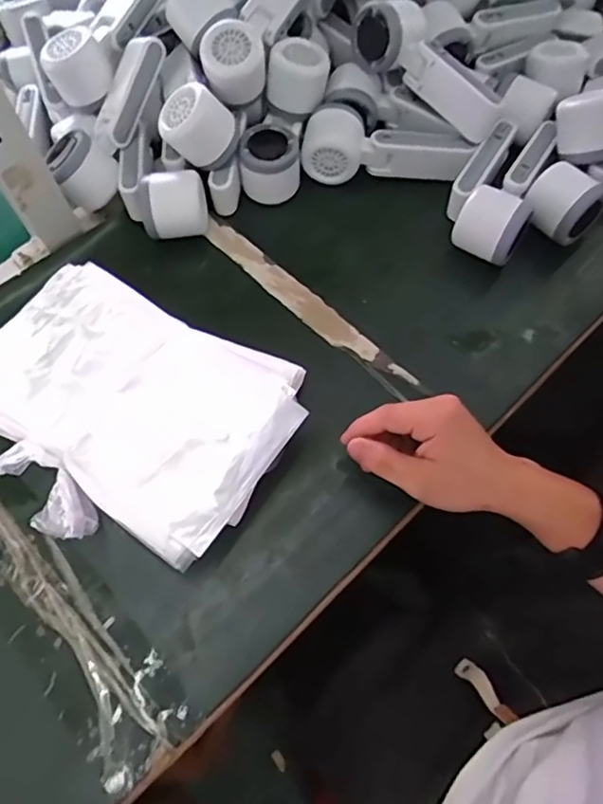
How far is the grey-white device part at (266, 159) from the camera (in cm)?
57.9
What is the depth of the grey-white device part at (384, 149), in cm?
57.3
